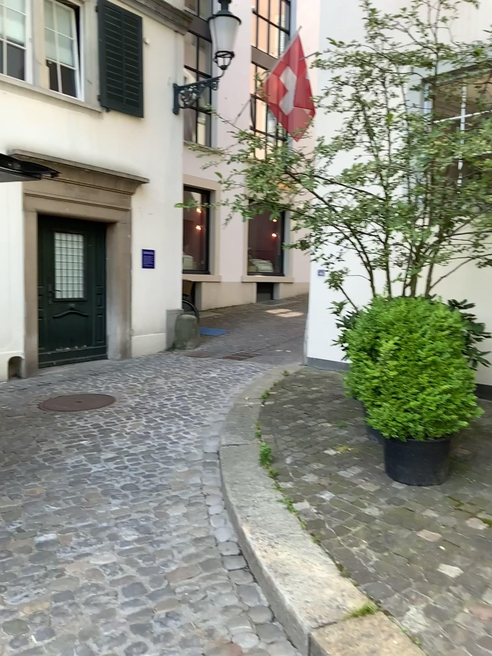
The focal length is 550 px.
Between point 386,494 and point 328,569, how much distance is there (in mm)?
827

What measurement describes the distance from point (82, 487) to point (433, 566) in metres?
2.07

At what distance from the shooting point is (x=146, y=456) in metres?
3.88

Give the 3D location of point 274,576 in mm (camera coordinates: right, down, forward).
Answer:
(114, 1056, 2305)

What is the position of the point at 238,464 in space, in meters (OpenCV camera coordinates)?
(-0.06, 0.90, 3.57)

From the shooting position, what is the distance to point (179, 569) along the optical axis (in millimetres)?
2475

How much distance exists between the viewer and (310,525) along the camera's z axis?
2.70 m

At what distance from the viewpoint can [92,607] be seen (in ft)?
7.16

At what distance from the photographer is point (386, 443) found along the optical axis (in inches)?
132

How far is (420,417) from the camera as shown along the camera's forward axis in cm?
305

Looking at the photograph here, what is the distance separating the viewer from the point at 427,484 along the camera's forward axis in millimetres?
3100

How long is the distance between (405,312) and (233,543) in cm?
157

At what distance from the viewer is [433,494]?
3016mm

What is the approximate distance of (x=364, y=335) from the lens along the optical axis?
3.21 meters

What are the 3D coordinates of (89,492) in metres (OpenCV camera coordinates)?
(-0.94, 0.99, 3.27)

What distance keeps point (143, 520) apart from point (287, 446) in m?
1.24
